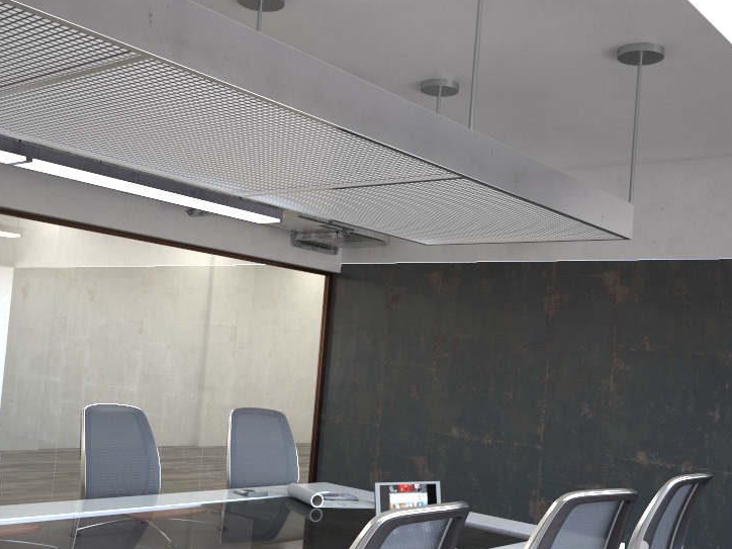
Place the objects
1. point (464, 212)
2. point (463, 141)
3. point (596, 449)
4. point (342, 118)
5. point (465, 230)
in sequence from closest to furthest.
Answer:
1. point (342, 118)
2. point (463, 141)
3. point (464, 212)
4. point (465, 230)
5. point (596, 449)

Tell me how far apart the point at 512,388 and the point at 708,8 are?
240 inches

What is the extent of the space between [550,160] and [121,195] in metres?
3.63

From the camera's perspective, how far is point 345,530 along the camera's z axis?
3.95m

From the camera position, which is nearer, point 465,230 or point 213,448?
point 465,230

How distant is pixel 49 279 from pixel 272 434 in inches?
105

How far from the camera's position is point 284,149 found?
3.56 m

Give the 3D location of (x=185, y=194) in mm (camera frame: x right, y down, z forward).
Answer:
(-1159, -512, 5741)

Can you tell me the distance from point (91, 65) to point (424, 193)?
6.43ft

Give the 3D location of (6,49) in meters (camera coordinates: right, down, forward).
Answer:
(-1.04, -0.65, 2.58)

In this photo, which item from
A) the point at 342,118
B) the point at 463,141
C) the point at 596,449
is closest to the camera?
the point at 342,118

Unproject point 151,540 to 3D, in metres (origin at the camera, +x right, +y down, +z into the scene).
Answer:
(-0.83, 1.03, 3.39)

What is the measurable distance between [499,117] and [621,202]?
1.92 meters

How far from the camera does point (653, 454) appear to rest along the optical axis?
7273mm

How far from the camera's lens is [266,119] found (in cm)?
314

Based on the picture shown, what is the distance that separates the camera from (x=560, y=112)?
21.0ft

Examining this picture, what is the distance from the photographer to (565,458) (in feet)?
25.4

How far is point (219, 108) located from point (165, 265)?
508 cm

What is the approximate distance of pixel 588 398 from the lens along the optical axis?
768 cm

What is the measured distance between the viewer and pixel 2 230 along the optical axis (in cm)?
673

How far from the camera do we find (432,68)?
5645 mm

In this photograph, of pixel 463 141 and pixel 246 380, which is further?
pixel 246 380

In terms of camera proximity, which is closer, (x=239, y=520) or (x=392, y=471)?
(x=239, y=520)
